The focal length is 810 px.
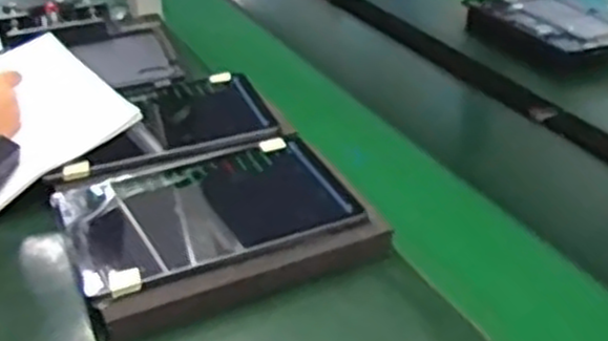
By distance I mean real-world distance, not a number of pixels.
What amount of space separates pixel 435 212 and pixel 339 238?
0.175 metres

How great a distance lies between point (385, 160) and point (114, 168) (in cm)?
29.6

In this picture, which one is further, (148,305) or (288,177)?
(288,177)

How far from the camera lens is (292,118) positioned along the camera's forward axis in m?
0.983

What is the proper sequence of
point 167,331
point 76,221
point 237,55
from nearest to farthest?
point 167,331
point 76,221
point 237,55

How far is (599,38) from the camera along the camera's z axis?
115.2cm

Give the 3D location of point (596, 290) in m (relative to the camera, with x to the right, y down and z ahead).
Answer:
(0.266, 0.109, 0.743)

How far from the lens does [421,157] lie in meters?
0.889

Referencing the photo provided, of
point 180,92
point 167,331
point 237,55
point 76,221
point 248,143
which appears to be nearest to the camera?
point 167,331

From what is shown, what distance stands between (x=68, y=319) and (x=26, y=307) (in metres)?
0.055

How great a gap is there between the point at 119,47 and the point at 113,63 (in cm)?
2.3

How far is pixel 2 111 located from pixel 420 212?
46.0 cm

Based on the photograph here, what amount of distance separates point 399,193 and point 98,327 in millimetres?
368

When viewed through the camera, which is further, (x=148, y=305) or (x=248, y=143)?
(x=248, y=143)

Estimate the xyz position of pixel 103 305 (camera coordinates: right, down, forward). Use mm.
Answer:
(-162, 109, 659)

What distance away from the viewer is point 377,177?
90.7 cm

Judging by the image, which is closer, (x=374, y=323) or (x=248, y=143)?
(x=374, y=323)

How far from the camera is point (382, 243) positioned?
73.3 cm

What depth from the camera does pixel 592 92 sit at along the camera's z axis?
1200mm

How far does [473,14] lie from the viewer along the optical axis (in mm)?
1287

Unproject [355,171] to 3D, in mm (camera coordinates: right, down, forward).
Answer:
(58, 1, 921)

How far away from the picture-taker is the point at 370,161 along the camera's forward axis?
0.917m

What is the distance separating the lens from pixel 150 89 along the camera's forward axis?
0.986 meters
